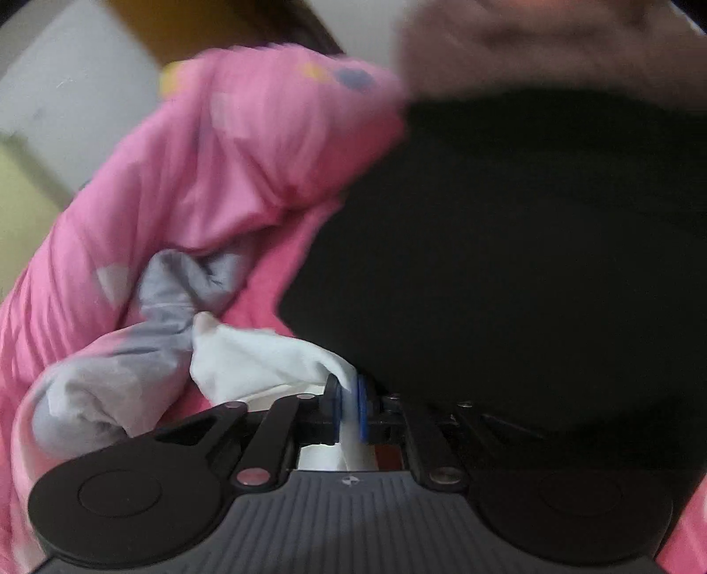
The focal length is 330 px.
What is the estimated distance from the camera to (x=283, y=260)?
34.1 cm

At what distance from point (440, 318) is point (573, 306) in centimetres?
5.4

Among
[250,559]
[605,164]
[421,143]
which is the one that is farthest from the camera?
[421,143]

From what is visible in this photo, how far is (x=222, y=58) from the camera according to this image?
1.023ft

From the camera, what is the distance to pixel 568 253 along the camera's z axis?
0.098 metres

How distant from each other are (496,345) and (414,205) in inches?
3.38

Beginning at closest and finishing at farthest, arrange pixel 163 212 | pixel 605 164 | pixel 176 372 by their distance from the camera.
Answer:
pixel 605 164, pixel 176 372, pixel 163 212

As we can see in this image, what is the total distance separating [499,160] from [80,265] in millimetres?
402

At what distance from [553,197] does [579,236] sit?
2.3 centimetres

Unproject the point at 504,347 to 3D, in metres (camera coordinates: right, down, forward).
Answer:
(0.054, 0.015, 0.107)

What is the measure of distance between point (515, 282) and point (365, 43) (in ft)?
5.122

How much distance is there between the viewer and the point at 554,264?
0.101 m

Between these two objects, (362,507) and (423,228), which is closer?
(362,507)

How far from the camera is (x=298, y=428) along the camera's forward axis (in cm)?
9.2

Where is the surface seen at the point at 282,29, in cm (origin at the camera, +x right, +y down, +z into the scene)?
(-46.8, -188.7, 166.3)

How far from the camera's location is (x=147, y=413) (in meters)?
0.270

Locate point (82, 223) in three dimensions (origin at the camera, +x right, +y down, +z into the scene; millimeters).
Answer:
(-305, -92, 279)

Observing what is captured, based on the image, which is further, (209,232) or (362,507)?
(209,232)

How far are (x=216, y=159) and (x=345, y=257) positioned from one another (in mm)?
256

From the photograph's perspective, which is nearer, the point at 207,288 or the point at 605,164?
the point at 605,164

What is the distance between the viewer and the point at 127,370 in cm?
23.7

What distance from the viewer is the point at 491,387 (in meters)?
0.107

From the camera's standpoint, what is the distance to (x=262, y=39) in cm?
164.9
